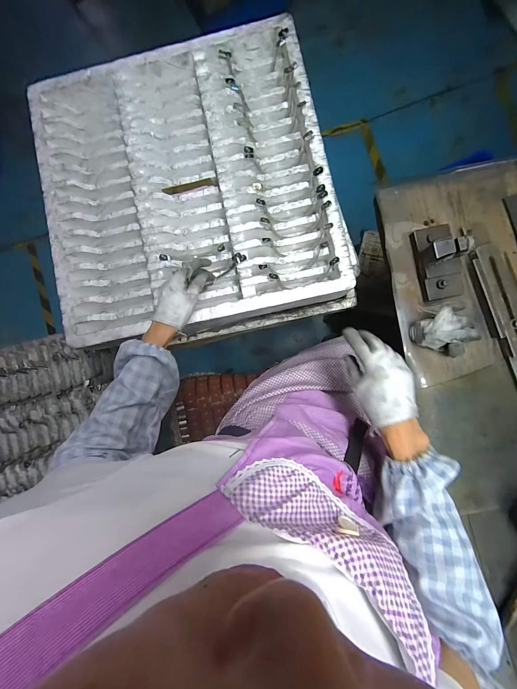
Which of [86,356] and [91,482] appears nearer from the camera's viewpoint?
[91,482]

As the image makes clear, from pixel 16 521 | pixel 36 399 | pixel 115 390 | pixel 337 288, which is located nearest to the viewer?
pixel 16 521

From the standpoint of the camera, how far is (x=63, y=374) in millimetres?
818

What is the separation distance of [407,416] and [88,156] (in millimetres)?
762

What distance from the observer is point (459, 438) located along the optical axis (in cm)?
49.6

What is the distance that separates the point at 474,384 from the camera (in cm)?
49.8

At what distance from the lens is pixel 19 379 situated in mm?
832

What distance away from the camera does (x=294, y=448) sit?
0.313 metres

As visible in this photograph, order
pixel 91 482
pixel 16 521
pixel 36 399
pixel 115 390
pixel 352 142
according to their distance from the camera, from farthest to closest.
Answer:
pixel 352 142
pixel 36 399
pixel 115 390
pixel 91 482
pixel 16 521

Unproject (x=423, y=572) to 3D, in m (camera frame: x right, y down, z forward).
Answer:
(0.189, 0.261, 0.323)

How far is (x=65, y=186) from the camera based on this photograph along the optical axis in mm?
524

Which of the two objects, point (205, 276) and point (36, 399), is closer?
point (205, 276)

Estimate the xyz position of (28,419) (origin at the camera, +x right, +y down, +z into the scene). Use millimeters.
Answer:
(-689, 223, 804)

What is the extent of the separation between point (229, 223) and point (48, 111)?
454 millimetres

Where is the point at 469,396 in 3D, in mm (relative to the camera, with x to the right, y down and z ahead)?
(382, 92, 498)

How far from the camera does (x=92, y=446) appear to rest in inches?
14.83

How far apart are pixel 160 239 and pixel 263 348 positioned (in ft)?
2.883

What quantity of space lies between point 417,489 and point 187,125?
2.433ft

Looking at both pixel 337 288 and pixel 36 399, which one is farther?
pixel 36 399

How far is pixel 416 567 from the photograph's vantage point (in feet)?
1.075

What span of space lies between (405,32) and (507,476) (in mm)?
2095

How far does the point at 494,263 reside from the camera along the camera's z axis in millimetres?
480

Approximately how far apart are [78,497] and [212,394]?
0.460 metres
